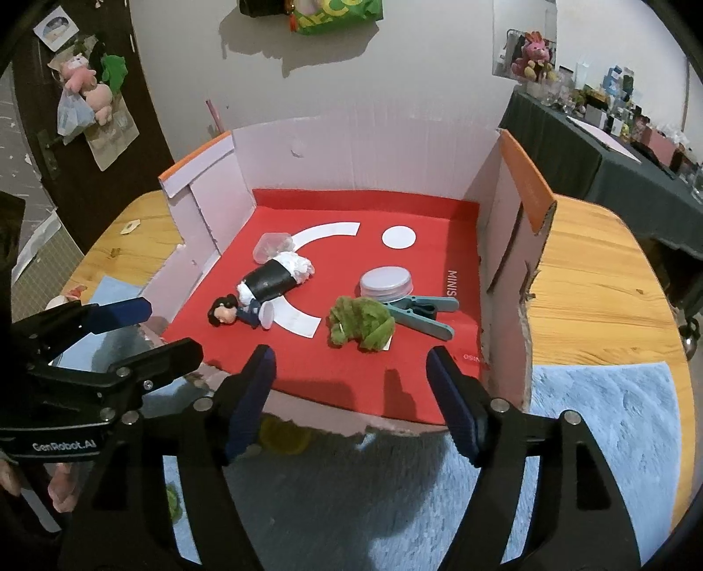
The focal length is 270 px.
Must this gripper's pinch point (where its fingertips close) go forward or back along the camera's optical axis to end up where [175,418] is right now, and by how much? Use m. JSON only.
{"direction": "back", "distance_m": 0.065}

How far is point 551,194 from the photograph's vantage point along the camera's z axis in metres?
0.098

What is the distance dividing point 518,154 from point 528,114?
0.890 meters

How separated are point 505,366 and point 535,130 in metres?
0.911

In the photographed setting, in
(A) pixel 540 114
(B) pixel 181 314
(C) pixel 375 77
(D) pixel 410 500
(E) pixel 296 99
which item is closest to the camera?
(D) pixel 410 500

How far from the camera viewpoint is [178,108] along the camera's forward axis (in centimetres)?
105.0

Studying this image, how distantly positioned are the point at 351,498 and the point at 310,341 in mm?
111

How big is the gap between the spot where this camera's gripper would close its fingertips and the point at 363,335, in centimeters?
4.2

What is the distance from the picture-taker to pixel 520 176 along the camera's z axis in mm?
142

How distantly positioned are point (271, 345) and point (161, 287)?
0.115 metres

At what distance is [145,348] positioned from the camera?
19.6cm

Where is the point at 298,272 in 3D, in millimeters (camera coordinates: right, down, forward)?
(-40, -6, 213)

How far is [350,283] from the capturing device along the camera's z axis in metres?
0.223

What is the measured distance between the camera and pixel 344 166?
25.2 cm

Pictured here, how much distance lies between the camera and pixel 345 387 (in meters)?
0.161

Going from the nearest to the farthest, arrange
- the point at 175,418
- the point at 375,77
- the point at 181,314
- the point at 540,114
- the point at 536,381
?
1. the point at 175,418
2. the point at 536,381
3. the point at 181,314
4. the point at 540,114
5. the point at 375,77

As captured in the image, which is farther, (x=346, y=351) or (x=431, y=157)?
(x=431, y=157)

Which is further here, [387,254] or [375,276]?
[387,254]

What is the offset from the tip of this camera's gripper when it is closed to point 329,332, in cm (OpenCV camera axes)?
(-1.6, 0.1, 6.2)

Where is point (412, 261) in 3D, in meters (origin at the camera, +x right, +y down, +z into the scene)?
(0.055, -0.016, 0.231)

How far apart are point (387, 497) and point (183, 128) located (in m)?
1.730

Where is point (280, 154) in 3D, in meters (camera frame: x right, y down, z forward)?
(-0.073, -0.132, 0.256)

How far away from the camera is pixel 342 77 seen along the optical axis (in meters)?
0.899

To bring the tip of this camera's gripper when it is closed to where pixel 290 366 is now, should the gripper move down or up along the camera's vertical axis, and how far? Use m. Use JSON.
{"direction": "down", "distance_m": 0.023}

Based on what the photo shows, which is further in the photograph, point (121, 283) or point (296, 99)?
point (296, 99)

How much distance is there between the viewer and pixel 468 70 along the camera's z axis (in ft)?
2.476

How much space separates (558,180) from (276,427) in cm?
83.2
